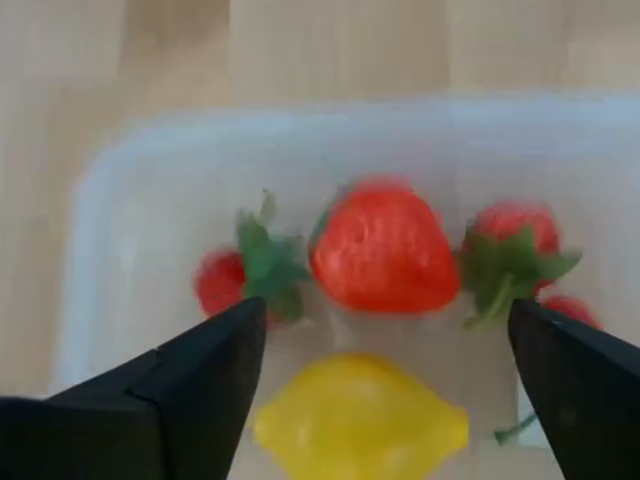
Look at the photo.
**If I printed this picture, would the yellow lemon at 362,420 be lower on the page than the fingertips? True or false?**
true

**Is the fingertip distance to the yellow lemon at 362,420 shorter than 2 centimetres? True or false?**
false

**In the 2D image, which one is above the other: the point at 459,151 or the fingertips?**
the point at 459,151

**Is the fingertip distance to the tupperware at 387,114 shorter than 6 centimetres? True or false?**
false

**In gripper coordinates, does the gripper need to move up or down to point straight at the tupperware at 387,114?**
up

